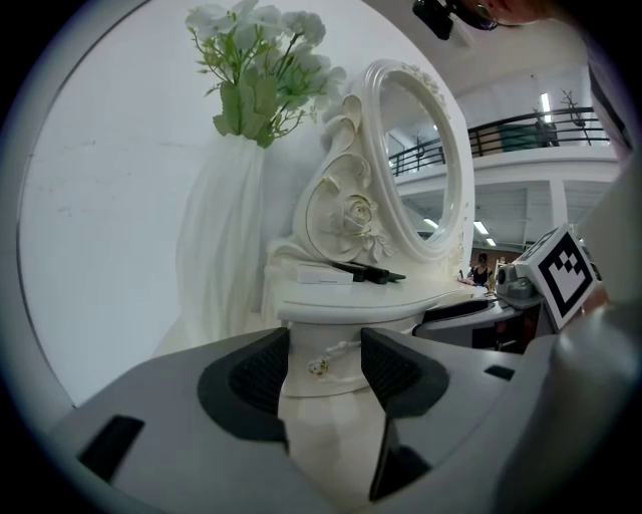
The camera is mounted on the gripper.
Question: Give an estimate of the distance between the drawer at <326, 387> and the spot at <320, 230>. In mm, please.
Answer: Around 187mm, point to point.

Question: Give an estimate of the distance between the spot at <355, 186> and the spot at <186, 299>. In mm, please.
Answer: Around 266mm, point to point.

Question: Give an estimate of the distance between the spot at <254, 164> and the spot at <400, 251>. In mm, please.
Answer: Around 307mm, point to point.

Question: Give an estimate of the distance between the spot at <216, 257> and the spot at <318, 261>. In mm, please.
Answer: Around 144mm, point to point.

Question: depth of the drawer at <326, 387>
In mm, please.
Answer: Roughly 98mm.

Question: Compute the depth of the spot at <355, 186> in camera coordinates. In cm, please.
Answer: 23.9cm.

